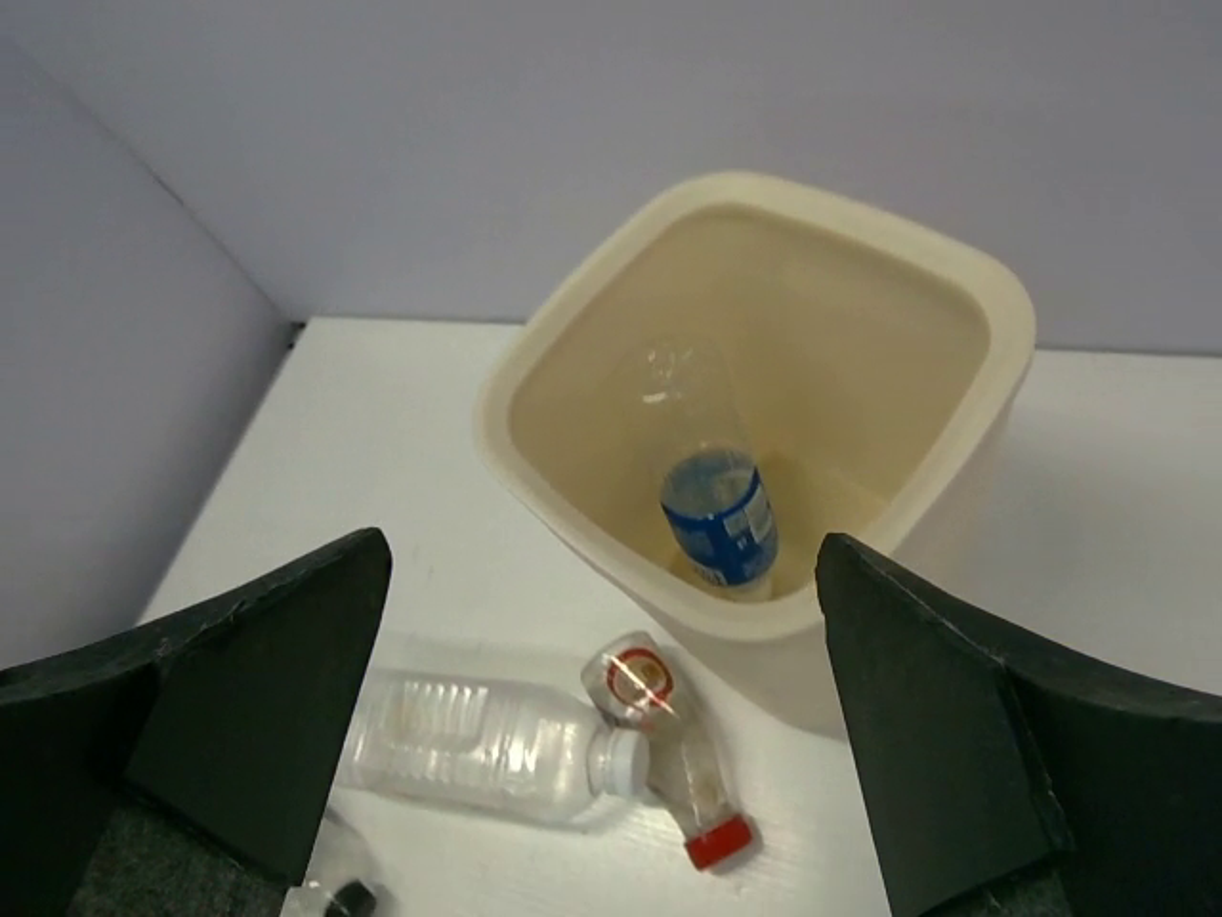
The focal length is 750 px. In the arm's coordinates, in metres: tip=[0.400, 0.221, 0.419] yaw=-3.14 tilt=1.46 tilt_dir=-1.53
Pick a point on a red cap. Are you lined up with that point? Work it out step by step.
Red cap: pixel (732, 835)
Spot straight below the gripper: (825, 817)
Gap right in the picture ≈ -0.052 m
Gap up in the picture ≈ -0.012 m
Picture right, in the arm's axes = (cos(yaw), sin(yaw)) = (cos(-3.14), sin(-3.14)) = (-1.000, -0.002)
Picture up, in the arm's axes = (-sin(yaw), cos(yaw)) = (0.002, -1.000)
Move = gap right × picture right + gap up × picture up = -0.052 × (-1.000, -0.002) + (-0.012) × (0.002, -1.000) = (0.052, 0.012) m
Goal = tip + move = (0.400, 0.221) + (0.052, 0.012) = (0.452, 0.233) m
Distance to move = √(0.052² + 0.012²) = 0.053 m
Lined up (within 0.02 m)? 0.053 ≥ 0.02, so no
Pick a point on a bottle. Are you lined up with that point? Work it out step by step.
Bottle: pixel (516, 749)
Spot straight below the gripper: (825, 817)
Gap right in the picture ≈ -0.179 m
Gap up in the picture ≈ 0.036 m
Picture right, in the arm's axes = (cos(yaw), sin(yaw)) = (cos(-3.14), sin(-3.14)) = (-1.000, -0.002)
Picture up, in the arm's axes = (-sin(yaw), cos(yaw)) = (0.002, -1.000)
Move = gap right × picture right + gap up × picture up = -0.179 × (-1.000, -0.002) + 0.036 × (0.002, -1.000) = (0.179, -0.036) m
Goal = tip + move = (0.400, 0.221) + (0.179, -0.036) = (0.579, 0.185) m
Distance to move = √(0.179² + (-0.036)²) = 0.183 m
Lined up (within 0.02 m)? 0.183 ≥ 0.02, so no
